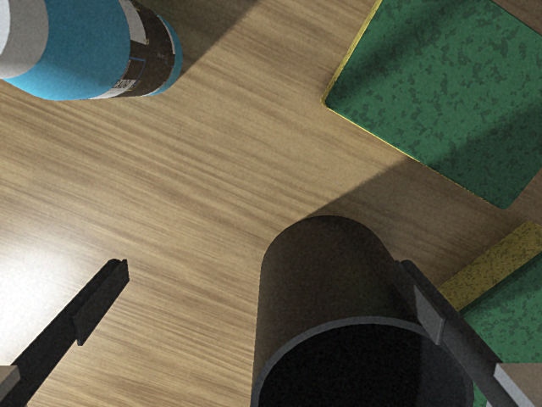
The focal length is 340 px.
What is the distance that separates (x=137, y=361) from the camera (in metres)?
0.249

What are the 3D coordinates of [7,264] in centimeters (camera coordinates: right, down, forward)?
(-17.3, 4.0, 22.5)

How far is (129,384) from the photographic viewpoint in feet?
0.839

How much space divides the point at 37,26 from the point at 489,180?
19.6cm

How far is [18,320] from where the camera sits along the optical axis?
239 millimetres

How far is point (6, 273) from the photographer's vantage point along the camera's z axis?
22.7cm

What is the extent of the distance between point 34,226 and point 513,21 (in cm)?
28.2

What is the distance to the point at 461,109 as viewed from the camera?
16.7 centimetres

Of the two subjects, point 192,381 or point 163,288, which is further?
point 192,381

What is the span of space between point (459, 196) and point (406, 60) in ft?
0.304

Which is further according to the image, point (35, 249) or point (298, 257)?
point (35, 249)

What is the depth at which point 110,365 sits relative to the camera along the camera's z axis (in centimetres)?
25.0

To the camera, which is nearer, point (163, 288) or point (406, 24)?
point (406, 24)

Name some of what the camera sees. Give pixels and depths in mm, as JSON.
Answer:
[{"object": "mug", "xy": [350, 360], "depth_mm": 205}, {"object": "sponge", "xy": [449, 91], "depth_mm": 164}, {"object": "bottle", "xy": [86, 48], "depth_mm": 98}]

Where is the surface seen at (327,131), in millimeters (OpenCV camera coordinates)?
(32, -41, 196)

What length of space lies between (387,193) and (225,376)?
0.175 meters

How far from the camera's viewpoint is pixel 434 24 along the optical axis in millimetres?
155

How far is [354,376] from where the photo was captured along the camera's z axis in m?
0.193
